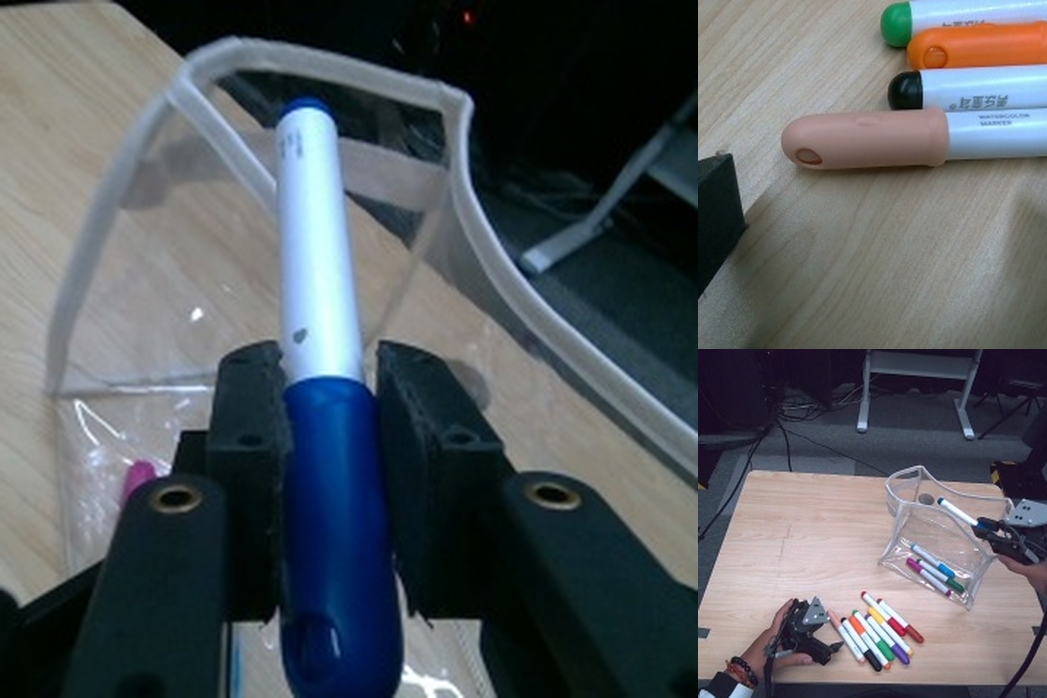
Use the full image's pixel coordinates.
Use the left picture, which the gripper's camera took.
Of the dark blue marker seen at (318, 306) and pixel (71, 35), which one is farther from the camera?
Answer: My answer is pixel (71, 35).
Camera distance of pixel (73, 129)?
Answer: About 49.0 centimetres.
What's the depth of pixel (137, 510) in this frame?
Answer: Somewhere near 6.6 centimetres.
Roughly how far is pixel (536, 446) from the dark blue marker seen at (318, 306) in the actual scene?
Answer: Around 37.5 centimetres, point to point.
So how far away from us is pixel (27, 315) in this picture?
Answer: It's 36.6 centimetres away.
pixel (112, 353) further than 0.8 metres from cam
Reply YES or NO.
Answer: NO.
